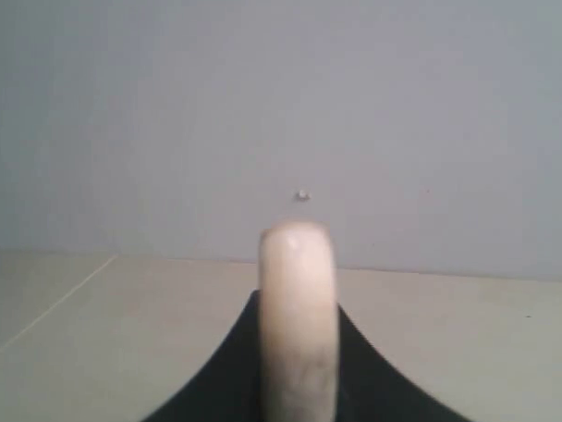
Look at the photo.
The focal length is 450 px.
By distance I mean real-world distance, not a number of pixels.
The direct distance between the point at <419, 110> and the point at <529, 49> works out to 0.12 m.
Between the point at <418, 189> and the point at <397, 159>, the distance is 0.05 m.
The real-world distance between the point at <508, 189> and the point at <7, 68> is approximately 0.85 m.
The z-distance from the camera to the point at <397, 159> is 0.55 m.
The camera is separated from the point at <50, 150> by 0.90 m.
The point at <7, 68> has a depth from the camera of 0.83 m.
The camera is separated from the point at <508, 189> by 0.50 m.
